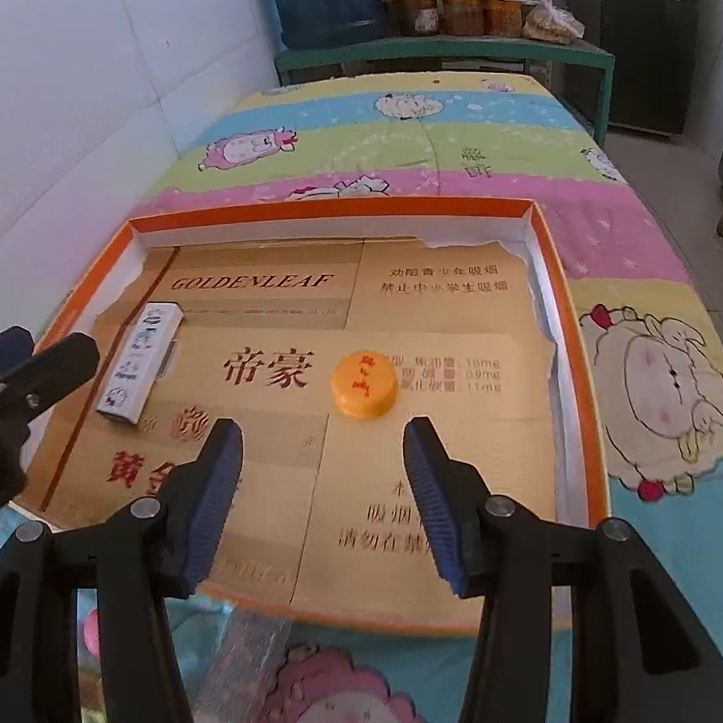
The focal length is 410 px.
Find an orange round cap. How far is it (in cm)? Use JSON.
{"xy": [364, 387], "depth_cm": 17.9}
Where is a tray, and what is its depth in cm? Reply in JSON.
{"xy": [331, 208], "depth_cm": 26.2}
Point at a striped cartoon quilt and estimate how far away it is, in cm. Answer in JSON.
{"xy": [417, 137], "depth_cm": 38.4}
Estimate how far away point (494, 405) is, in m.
0.173
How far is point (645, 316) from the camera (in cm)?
19.1
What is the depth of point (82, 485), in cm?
18.1
